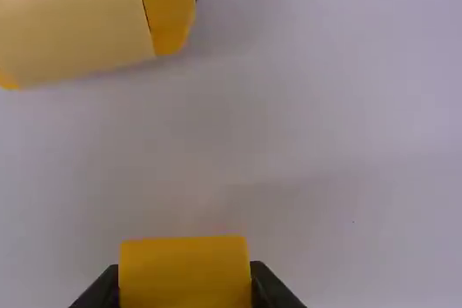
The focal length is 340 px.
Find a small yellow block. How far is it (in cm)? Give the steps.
Location: (184, 284)
Edge pixels: (119, 302), (251, 298)
Size in pixels = √((251 - 119)² + (302 - 298)²) = 132 px
Physical size ≈ 3.2 cm
Distance from the camera = focal length × physical size / size in pixels = 340 × 3.2 / 132 = 8.2 cm
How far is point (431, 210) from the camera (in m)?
0.130
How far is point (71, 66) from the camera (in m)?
0.074
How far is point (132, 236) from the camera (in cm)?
12.1
